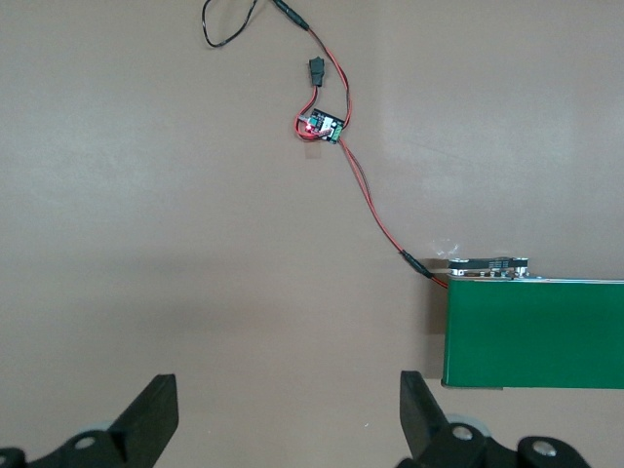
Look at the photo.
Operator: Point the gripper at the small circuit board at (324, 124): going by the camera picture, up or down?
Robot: up
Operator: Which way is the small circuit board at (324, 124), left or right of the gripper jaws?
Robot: right
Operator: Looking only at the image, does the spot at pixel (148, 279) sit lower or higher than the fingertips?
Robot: higher
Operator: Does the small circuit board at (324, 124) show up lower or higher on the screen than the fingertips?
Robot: higher
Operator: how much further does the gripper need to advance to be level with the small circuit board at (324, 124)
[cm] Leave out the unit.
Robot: 39.3
